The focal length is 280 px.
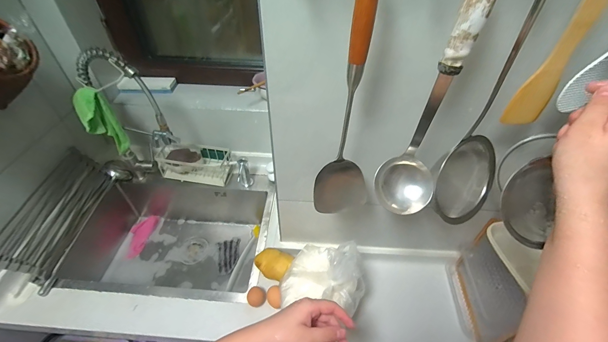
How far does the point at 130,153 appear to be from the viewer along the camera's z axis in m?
0.893

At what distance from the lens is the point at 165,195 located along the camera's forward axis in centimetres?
104.7

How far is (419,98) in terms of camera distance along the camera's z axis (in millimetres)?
446

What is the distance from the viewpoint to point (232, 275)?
93.5 centimetres

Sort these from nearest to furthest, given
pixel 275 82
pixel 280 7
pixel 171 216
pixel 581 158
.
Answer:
pixel 581 158 → pixel 280 7 → pixel 275 82 → pixel 171 216

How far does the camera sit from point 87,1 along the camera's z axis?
0.768 meters

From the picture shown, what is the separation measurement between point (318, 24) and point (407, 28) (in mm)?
120

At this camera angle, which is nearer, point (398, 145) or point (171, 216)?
point (398, 145)

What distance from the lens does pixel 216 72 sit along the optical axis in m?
0.958

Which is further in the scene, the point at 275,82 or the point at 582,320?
the point at 275,82

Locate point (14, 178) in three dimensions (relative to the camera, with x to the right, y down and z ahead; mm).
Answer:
(-698, 18, 685)

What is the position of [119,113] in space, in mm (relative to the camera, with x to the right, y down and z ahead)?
(-592, -184, 910)

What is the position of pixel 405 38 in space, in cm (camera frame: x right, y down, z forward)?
(14.0, -18.3, 39.3)

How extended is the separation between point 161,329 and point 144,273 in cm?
32.7

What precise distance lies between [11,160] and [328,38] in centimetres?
79.4

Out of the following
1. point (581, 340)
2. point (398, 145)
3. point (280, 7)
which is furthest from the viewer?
point (398, 145)

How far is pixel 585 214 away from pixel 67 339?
1.047 meters

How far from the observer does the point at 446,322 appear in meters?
0.663

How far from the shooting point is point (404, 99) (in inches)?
17.79

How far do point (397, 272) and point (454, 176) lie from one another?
1.090 ft

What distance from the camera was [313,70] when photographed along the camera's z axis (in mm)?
448

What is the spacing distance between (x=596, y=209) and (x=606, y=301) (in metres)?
0.084
